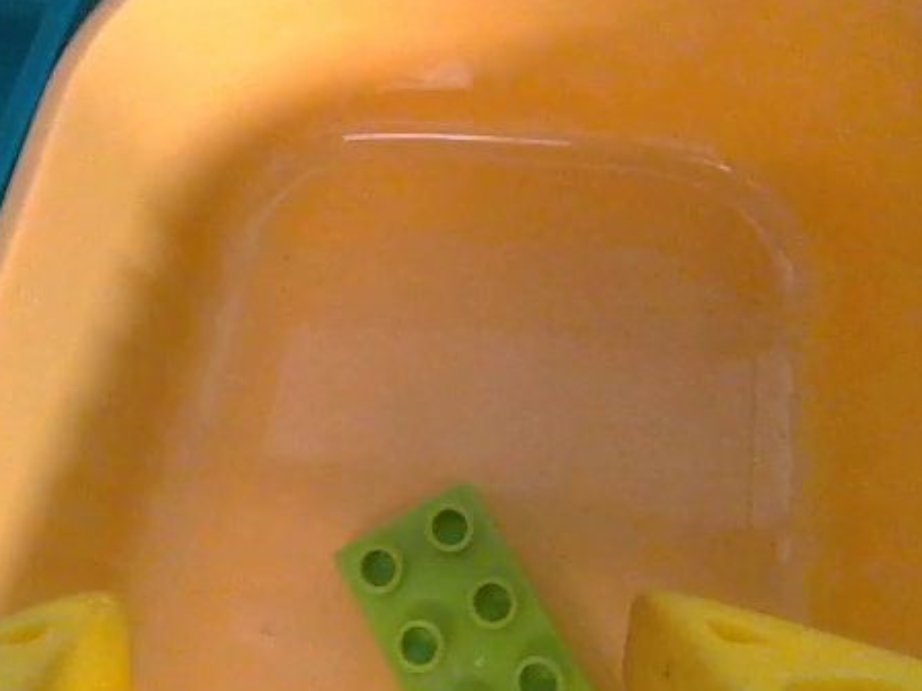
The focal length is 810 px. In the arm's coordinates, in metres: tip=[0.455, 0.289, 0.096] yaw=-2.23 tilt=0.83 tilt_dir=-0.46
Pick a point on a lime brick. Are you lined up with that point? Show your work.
Lime brick: pixel (488, 669)
Where the gripper would land, going straight down: (453, 632)
Error right in the picture ≈ 0.006 m
Error up in the picture ≈ -0.007 m
Picture right, in the arm's axes = (cos(yaw), sin(yaw)) = (cos(-2.23), sin(-2.23)) = (-0.612, -0.790)
Picture up, in the arm's axes = (-sin(yaw), cos(yaw)) = (0.790, -0.612)
Move = error right × picture right + error up × picture up = 0.006 × (-0.612, -0.790) + (-0.007) × (0.790, -0.612) = (-0.009, 0.000) m
Goal = tip + move = (0.455, 0.289) + (-0.009, 0.000) = (0.446, 0.289) m
Length of the move = √((-0.009)² + 0.000²) = 0.009 m
Lined up (within 0.02 m)? 0.009 < 0.02, so yes
